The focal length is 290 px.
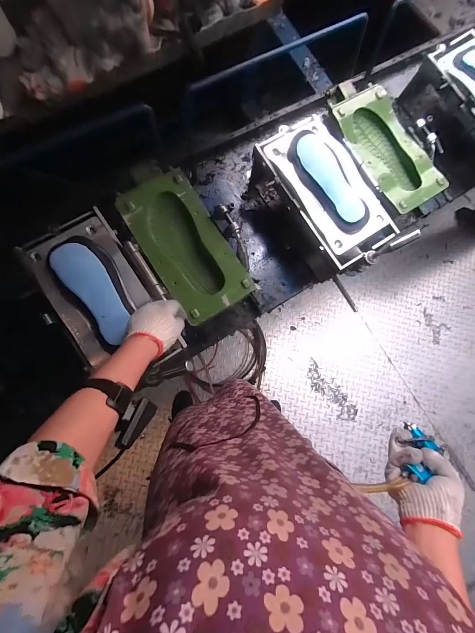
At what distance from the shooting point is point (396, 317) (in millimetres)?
1632

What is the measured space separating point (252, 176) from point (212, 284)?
39.5 cm

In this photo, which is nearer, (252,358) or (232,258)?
(232,258)

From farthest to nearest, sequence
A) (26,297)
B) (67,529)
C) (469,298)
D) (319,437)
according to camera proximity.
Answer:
1. (469,298)
2. (319,437)
3. (26,297)
4. (67,529)

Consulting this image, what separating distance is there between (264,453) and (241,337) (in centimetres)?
115.5

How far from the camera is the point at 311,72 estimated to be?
3.658ft

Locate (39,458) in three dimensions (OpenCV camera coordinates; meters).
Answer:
(-0.192, 0.138, 0.283)

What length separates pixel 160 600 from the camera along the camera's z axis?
15.9 cm

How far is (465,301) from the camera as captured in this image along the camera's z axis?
177.3 cm

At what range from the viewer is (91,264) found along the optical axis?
1.935 feet

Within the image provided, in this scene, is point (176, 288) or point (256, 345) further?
point (256, 345)

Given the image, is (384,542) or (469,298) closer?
(384,542)

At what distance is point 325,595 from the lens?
0.17 meters

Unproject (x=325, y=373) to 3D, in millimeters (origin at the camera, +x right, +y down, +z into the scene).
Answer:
(459, 296, 1523)

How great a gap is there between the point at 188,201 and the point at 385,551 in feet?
2.19

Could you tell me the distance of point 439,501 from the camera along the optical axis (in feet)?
1.32

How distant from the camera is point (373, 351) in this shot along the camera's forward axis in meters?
1.57

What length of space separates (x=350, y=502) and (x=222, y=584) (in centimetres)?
16.0

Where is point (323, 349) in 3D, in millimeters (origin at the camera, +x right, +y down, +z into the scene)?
(456, 174, 1543)

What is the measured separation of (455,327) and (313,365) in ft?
3.01

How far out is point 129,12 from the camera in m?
0.61

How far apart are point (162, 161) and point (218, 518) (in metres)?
0.78

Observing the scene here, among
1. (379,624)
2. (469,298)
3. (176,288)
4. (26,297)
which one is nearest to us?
(379,624)
